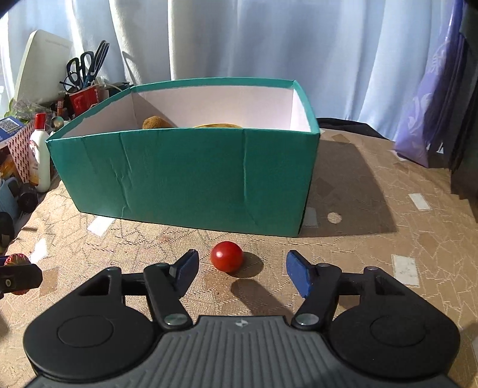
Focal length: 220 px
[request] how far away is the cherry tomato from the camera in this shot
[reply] 17.9 centimetres
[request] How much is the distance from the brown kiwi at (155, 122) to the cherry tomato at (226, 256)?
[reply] 23.2 centimetres
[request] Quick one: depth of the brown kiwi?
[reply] 29.8 centimetres
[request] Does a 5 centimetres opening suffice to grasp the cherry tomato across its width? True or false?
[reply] true
